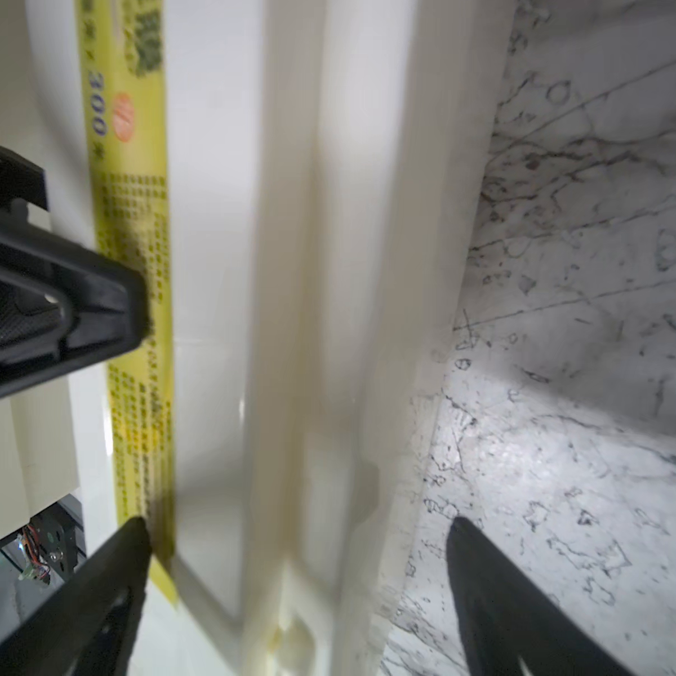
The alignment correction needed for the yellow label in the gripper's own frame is 3.4cm to the left and 10.2cm up.
